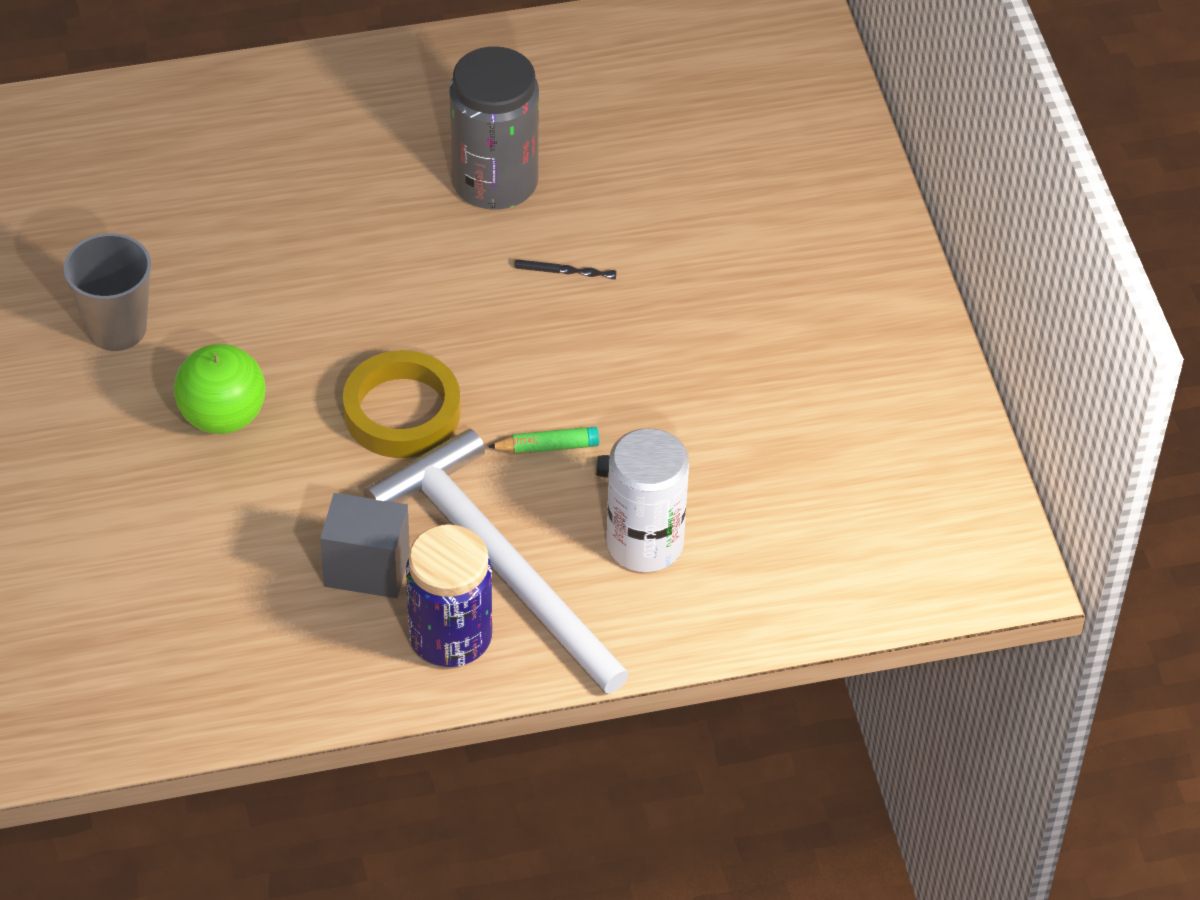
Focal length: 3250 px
Estimate how far from the lens the block at pixel 365,545 is. Use a full sentence.
From the look of it, the block at pixel 365,545 is 2.69 m from the camera.
Estimate, in the real 3D scene, the distance from the block at pixel 365,545 to the jar at pixel 494,128. Use a full sentence.
Measured in 3D, the distance from the block at pixel 365,545 to the jar at pixel 494,128 is 0.45 m.
What's the camera's distance to pixel 194,371? Use a full sentence.
The estimated depth of pixel 194,371 from the camera is 2.80 m.
